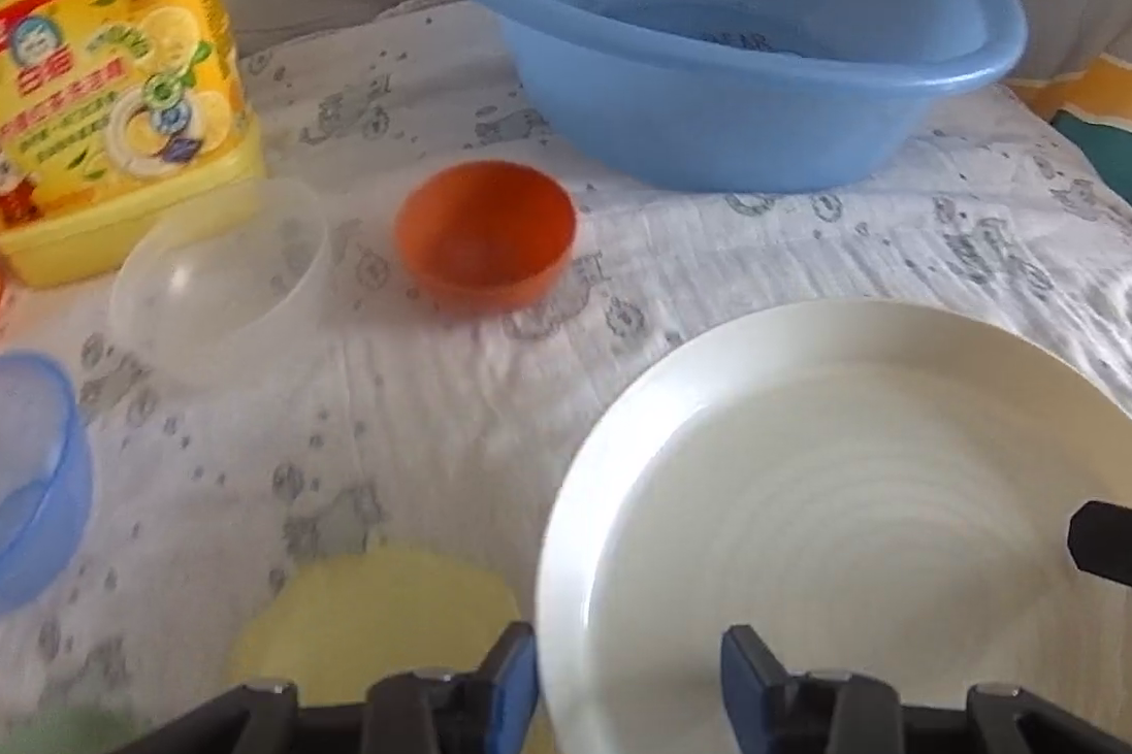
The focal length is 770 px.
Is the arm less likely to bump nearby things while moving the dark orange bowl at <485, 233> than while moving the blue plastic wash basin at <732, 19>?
yes
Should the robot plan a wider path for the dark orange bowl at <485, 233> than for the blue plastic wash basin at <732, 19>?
no
